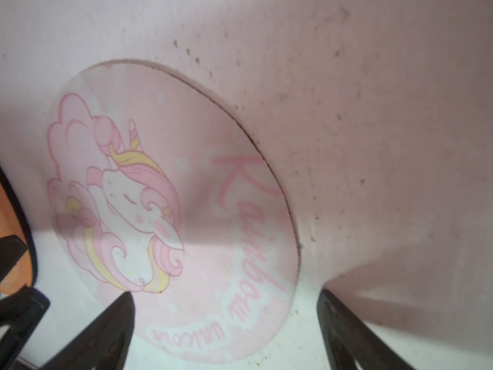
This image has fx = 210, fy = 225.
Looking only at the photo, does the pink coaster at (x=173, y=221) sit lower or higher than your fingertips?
higher
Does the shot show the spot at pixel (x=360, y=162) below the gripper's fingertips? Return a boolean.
false
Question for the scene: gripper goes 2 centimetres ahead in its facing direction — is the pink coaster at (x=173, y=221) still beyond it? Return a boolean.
true
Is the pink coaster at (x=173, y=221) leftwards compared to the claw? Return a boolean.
true
